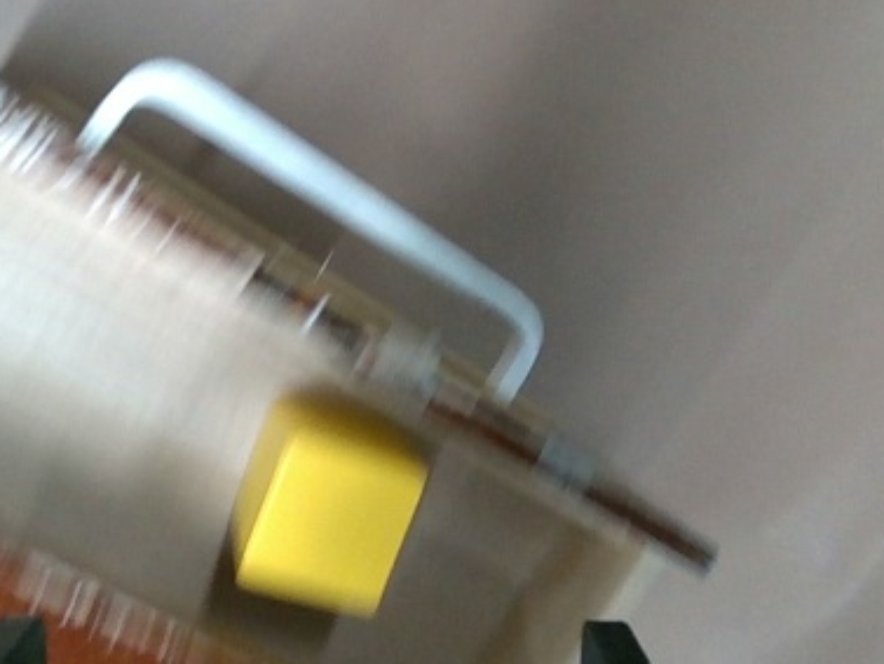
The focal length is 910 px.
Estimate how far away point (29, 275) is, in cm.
32.0
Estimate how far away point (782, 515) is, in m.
0.531
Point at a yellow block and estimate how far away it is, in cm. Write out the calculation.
Location: (331, 503)
Edges: (247, 475), (407, 536)
Span in pixels = sqrt((407 - 247)^2 + (536 - 475)^2) = 171 px
Real span ≈ 6.0 cm
Distance = focal length * real span / span in pixels = 910 * 6.0 / 171 = 31.9 cm
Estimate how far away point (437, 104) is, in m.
0.445
